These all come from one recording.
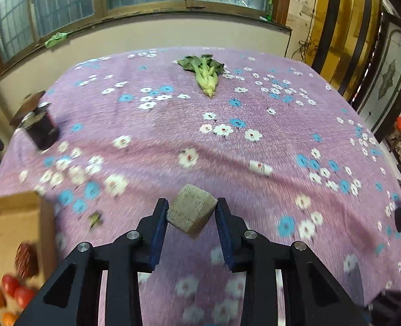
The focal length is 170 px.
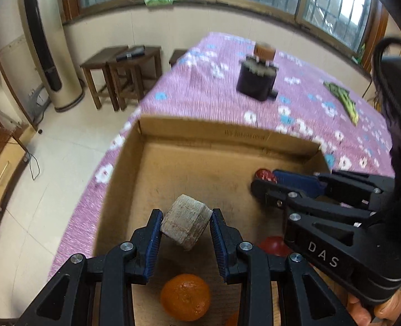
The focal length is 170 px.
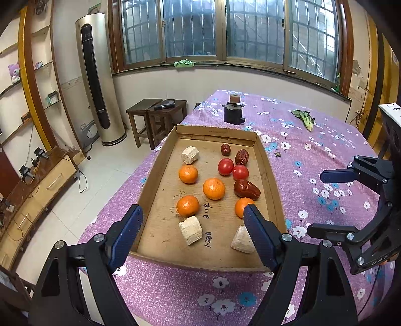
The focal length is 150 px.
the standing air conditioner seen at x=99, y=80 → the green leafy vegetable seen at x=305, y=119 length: 72.6 in
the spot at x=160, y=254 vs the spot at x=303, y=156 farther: The spot at x=303, y=156
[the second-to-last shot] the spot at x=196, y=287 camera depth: 3.4 in
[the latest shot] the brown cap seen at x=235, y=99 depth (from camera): 16.8 in
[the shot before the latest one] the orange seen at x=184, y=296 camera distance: 3.1 in
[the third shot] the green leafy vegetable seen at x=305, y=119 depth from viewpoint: 19.0 in
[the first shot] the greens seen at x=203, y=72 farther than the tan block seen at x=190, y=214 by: 7.7 in
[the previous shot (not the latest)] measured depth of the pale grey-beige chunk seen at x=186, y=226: 3.8 in
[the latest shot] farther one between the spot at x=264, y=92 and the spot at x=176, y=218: The spot at x=264, y=92
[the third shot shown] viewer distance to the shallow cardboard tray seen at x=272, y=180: 9.6 in
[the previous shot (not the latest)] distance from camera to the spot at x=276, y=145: 6.7 in
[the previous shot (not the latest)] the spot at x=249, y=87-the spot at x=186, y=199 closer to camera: The spot at x=186, y=199
